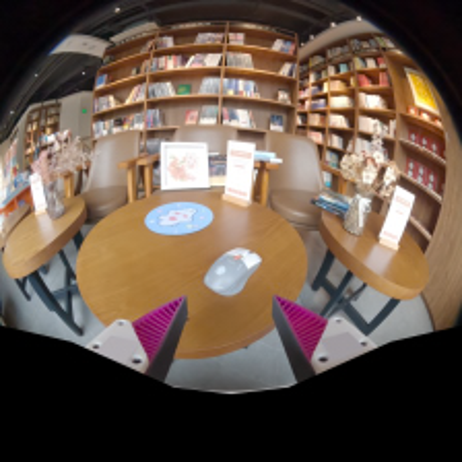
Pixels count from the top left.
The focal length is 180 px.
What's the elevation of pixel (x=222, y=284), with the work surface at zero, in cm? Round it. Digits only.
2

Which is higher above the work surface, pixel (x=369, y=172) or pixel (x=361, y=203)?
pixel (x=369, y=172)

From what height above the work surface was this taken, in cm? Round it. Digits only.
25

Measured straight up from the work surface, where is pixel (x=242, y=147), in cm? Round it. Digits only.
20

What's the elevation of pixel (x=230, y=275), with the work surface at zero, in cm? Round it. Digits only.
3

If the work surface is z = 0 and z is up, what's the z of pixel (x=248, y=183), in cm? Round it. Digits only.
8

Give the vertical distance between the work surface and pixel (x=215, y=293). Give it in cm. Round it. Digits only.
0

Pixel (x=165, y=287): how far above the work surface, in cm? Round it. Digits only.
0

